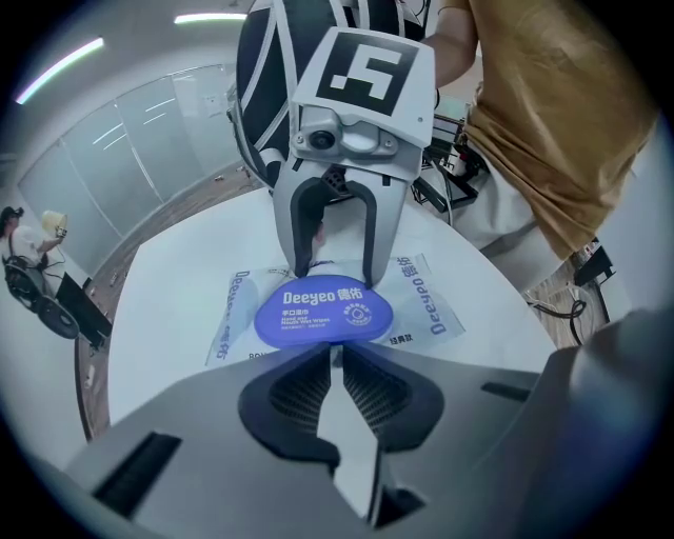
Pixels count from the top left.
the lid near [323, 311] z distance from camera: 14.8 centimetres.
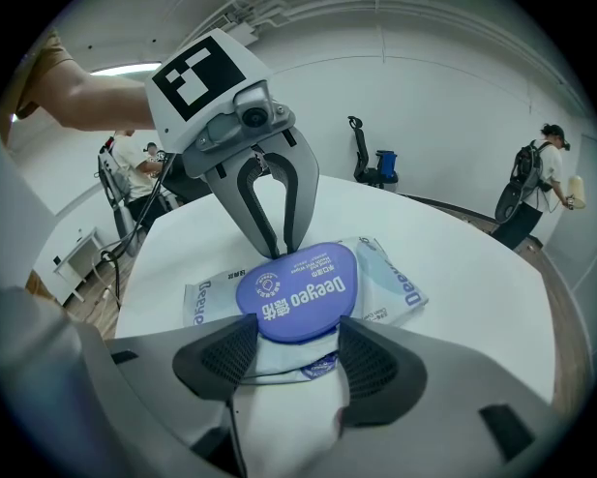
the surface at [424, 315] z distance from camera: 10.4 centimetres.
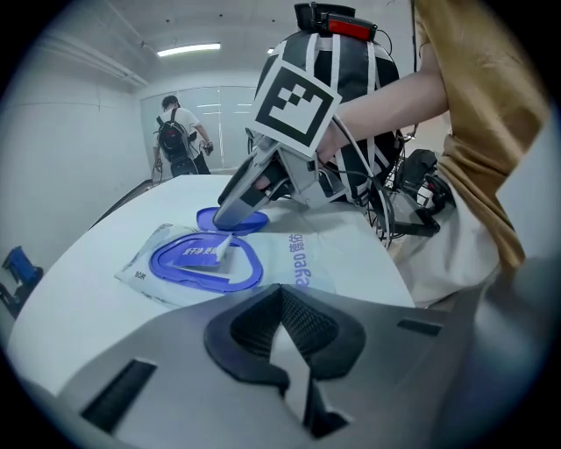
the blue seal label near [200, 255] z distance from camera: 12.5 centimetres.
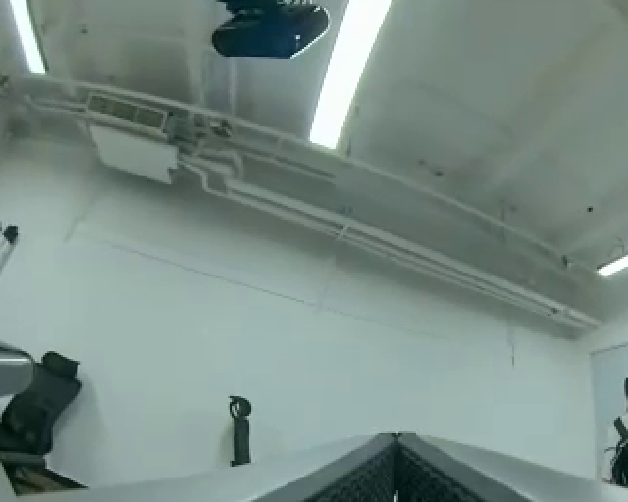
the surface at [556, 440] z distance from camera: 238.5 centimetres.
